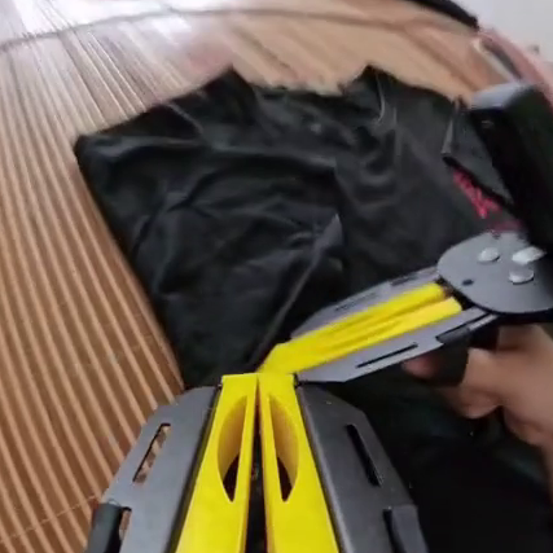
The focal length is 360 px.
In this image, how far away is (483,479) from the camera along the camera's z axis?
293mm

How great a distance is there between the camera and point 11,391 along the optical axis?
0.240m

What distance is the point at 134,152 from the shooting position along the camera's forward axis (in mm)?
397

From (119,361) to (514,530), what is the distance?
42.9 cm

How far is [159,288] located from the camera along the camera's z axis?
0.309 m

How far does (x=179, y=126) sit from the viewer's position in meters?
0.455

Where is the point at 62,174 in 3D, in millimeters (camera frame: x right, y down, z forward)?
(-239, -131, 380)

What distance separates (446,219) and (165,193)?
363 millimetres

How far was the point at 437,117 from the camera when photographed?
2.211ft

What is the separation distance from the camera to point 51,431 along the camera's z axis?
0.763 ft

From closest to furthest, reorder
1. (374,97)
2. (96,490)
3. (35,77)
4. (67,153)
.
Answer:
(96,490) → (67,153) → (35,77) → (374,97)

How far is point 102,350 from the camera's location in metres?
0.282

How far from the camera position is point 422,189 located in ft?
1.669

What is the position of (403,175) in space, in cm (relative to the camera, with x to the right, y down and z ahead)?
(17.9, -15.0, 51.3)

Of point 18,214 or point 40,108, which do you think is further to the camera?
point 40,108

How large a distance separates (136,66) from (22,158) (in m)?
0.261

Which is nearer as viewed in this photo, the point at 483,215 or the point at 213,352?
the point at 213,352

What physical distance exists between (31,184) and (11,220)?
0.056 m

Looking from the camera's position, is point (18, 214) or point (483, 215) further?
point (483, 215)

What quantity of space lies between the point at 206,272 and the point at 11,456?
23.2 cm

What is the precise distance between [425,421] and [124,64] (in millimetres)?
661

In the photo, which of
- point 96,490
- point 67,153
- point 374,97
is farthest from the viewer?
point 374,97

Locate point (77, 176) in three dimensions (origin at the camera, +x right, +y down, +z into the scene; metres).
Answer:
(-0.221, -0.125, 0.382)
